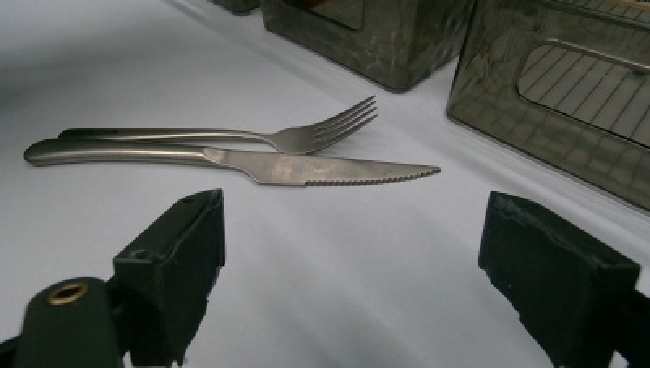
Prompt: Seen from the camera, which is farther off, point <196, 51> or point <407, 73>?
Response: Point <196, 51>

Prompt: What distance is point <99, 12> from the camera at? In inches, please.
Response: 13.2in

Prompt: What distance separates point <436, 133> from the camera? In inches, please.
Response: 8.1in

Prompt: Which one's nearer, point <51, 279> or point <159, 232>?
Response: Point <159, 232>

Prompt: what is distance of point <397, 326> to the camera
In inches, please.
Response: 5.3in

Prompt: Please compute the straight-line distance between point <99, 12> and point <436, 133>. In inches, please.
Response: 13.5in

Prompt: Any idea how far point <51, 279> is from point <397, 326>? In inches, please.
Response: 5.9in

